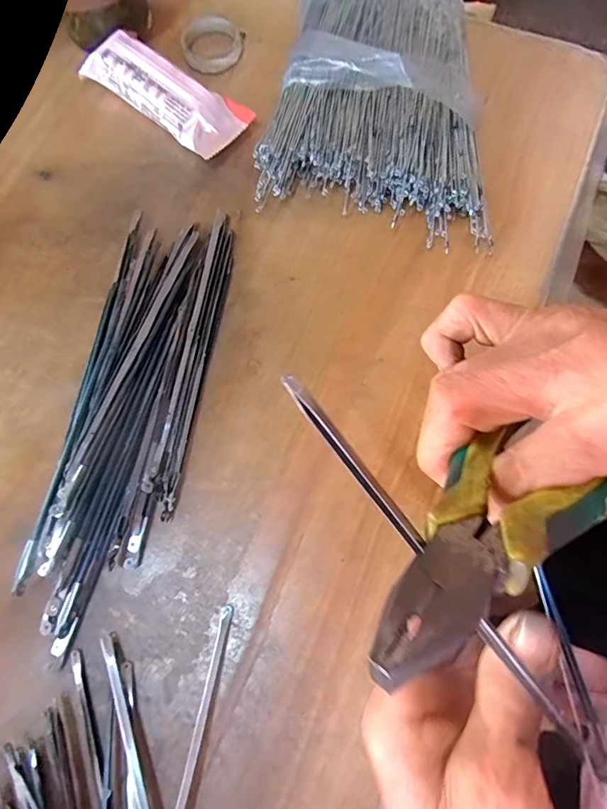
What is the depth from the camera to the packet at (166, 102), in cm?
33.7
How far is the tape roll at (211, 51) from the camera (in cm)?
36.4
